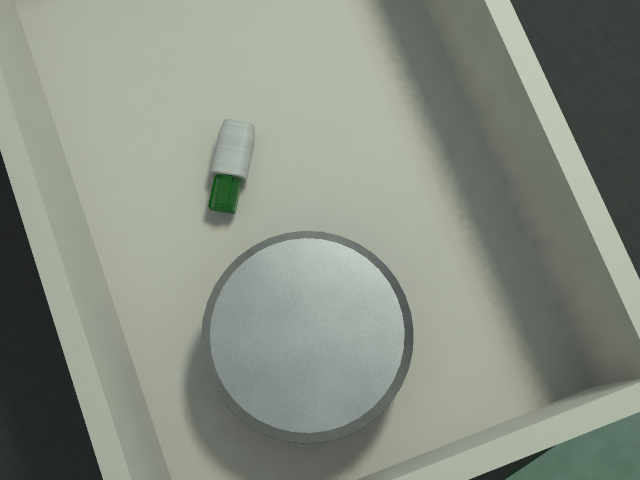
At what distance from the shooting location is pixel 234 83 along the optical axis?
0.403m

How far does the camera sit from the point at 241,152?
0.382 meters

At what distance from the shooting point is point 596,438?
48.32 inches

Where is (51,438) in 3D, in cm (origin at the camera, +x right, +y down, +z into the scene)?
(-11.5, 8.5, 37.2)

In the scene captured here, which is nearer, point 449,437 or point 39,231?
point 39,231

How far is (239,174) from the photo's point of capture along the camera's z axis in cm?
38.0

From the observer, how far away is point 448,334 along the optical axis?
1.239 ft

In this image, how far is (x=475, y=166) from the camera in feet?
1.293

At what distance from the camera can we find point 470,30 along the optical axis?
362mm

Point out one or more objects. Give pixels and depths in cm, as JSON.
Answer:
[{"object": "can", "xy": [307, 337], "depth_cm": 34.3}]

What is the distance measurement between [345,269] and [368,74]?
0.105 m

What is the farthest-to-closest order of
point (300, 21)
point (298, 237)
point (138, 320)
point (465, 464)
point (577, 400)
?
point (300, 21) > point (138, 320) > point (298, 237) > point (577, 400) > point (465, 464)

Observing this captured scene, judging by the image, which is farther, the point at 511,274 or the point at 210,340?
the point at 511,274

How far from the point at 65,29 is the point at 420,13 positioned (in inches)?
6.60

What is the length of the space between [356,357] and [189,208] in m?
0.107

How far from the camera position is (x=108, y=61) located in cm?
40.6

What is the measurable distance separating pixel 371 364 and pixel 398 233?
0.072m

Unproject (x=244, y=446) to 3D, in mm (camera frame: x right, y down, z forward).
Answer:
(-32, 87, 368)
